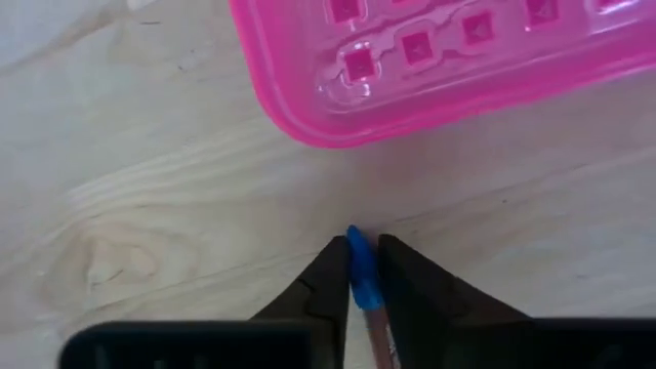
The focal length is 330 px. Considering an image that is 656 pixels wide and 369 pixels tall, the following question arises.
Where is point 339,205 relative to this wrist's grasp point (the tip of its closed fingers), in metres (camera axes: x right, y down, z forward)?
(-0.007, -0.013, 0.010)

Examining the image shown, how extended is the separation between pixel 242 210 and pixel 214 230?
1.4 centimetres

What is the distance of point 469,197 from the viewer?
0.112 meters

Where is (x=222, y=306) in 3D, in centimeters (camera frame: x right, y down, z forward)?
(-4.3, 4.8, 13.3)

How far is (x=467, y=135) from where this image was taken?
0.109 metres

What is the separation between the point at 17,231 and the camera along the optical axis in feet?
0.460

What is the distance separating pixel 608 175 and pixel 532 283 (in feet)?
0.138

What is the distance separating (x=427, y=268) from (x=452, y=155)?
0.047 meters

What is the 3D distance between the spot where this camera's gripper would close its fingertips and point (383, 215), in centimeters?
1.5

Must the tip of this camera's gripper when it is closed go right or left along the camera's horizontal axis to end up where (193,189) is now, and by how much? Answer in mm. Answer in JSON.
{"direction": "left", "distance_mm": 63}

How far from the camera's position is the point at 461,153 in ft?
0.361

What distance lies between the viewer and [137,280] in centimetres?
13.7

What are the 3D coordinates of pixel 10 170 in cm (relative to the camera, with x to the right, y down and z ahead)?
(-13.2, -0.7, 13.5)

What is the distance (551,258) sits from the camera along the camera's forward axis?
11.0cm

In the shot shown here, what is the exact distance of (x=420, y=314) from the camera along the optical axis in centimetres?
6.9

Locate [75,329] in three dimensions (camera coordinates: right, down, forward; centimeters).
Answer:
(-11.4, 6.3, 14.6)

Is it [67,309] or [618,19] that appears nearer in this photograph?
[618,19]

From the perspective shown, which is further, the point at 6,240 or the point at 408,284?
the point at 6,240

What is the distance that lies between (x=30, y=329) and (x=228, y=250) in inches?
4.18

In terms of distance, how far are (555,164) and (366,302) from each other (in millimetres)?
75

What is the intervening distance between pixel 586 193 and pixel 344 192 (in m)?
0.078

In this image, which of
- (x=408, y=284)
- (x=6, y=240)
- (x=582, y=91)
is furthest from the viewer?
(x=6, y=240)

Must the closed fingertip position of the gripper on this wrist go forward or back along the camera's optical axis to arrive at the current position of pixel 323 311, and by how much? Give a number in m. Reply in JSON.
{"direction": "back", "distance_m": 0.049}

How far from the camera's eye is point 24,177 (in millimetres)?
135

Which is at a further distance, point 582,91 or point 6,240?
point 6,240

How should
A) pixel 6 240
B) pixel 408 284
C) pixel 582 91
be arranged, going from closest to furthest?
1. pixel 408 284
2. pixel 582 91
3. pixel 6 240

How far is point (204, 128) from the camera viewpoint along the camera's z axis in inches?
4.83
